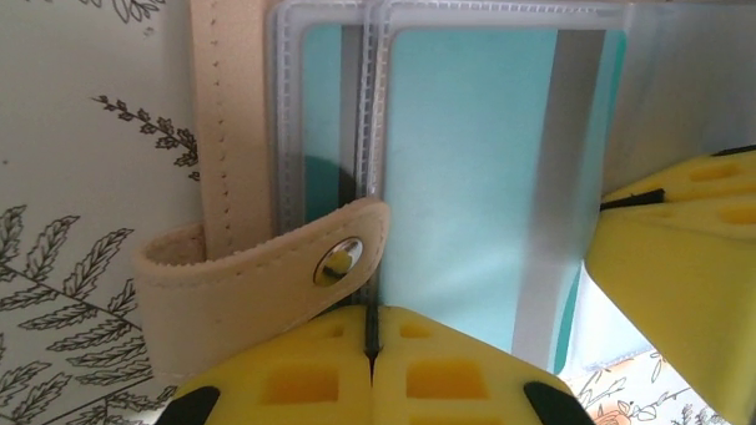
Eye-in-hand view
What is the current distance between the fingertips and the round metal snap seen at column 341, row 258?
2.3 centimeters, roughly.
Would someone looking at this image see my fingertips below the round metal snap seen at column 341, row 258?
Yes.
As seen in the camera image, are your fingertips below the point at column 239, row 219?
Yes.
